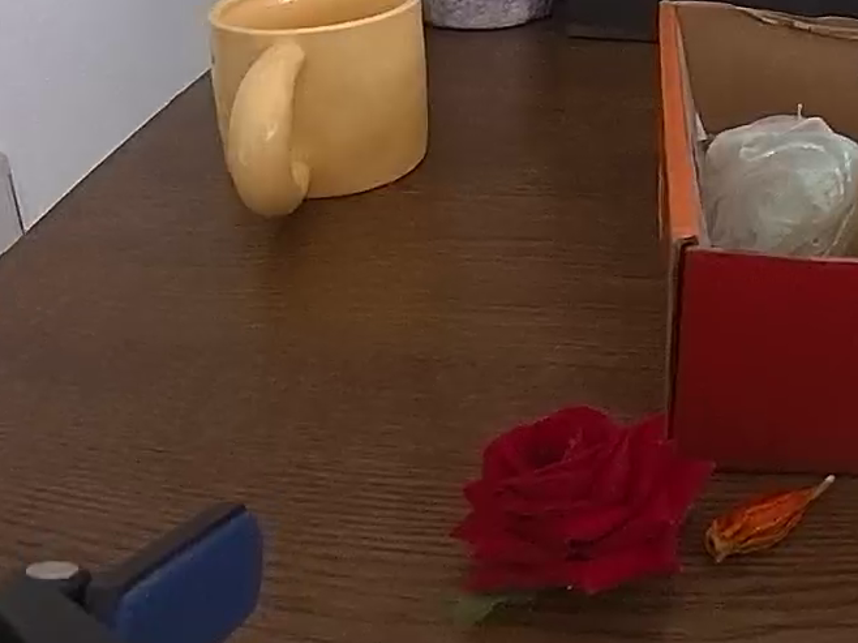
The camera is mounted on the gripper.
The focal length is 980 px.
the red rose located at (x=582, y=504) width - 5.3 cm
the red cardboard box depth estimate - 23.9 cm
the red rose located at (x=582, y=504) ↔ the yellow mug located at (x=314, y=61) distance - 23.3 cm
nearer the camera, the red rose located at (x=582, y=504) or the yellow mug - The red rose
